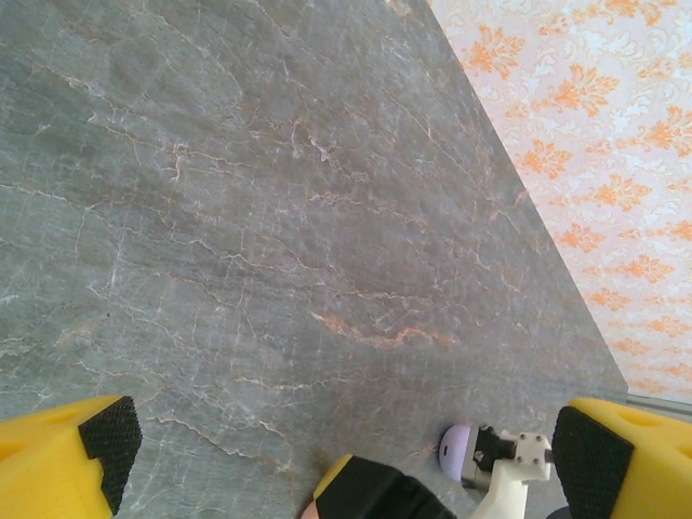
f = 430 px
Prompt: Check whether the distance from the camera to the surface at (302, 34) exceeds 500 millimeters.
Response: no

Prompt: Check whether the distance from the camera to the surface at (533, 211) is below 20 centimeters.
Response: no

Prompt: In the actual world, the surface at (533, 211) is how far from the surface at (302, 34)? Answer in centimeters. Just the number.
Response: 39

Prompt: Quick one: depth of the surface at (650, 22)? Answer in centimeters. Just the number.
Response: 34

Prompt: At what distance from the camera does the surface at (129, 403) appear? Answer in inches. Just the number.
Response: 4

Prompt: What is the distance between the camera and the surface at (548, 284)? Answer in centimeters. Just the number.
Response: 58

